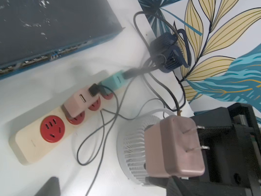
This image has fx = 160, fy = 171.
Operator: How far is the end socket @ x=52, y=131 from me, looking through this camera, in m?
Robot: Around 0.228m.
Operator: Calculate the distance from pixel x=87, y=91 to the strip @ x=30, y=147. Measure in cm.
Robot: Straight line: 10.1cm.
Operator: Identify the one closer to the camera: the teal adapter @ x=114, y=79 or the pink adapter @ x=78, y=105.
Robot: Closer: the pink adapter
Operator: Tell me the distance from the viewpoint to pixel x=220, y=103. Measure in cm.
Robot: Looks like 70.9cm.
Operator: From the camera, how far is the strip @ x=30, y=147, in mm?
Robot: 202mm, roughly.
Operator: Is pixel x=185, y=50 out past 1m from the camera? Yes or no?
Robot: no
